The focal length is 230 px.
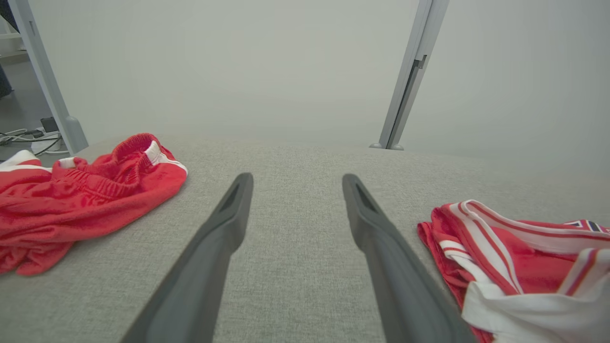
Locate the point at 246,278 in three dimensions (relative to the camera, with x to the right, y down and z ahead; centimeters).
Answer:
(-4.7, 9.3, 18.8)

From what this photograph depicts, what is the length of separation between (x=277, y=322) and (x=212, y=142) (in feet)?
1.013

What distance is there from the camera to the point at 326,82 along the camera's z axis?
0.640 m

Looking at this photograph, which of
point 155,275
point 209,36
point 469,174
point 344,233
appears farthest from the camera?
point 209,36

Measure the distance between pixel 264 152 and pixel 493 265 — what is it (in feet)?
0.996

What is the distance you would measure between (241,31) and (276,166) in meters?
0.435

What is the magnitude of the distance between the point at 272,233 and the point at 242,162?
0.471 ft

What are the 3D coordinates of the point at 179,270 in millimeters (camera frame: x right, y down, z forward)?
(-34, 29, 63)

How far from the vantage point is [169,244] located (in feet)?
0.688

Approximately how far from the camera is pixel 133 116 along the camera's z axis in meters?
0.709

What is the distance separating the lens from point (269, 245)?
217 millimetres

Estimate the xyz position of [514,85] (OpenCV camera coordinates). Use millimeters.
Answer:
(587, -221, 626)

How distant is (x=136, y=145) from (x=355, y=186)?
298mm

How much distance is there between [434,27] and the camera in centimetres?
56.4

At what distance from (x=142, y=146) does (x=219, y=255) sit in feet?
0.933

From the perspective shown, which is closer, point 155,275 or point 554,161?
point 155,275

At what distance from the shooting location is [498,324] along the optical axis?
157 mm

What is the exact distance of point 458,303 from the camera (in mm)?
176

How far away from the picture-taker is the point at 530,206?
0.296 metres

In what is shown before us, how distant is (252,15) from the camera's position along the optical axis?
56.1 cm

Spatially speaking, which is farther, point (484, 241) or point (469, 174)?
point (469, 174)

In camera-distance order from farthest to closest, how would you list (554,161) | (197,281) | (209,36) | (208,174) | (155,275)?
(554,161) > (209,36) > (208,174) > (155,275) > (197,281)

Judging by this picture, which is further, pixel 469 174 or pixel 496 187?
pixel 469 174
